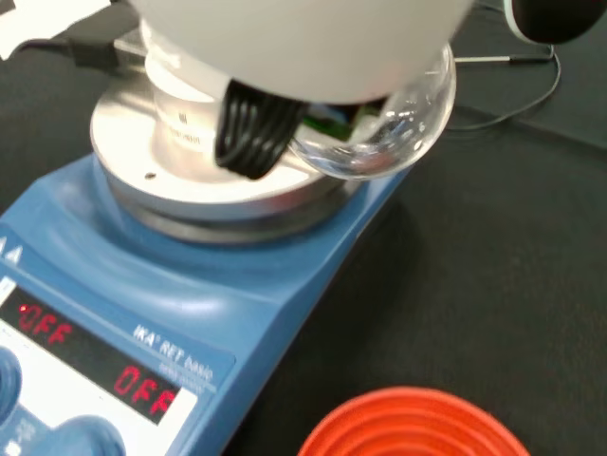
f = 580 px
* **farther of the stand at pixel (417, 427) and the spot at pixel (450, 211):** spot at pixel (450, 211)
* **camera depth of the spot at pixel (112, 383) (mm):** 243
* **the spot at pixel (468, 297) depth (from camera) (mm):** 323
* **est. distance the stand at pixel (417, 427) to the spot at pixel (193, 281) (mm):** 113
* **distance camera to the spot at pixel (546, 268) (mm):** 335
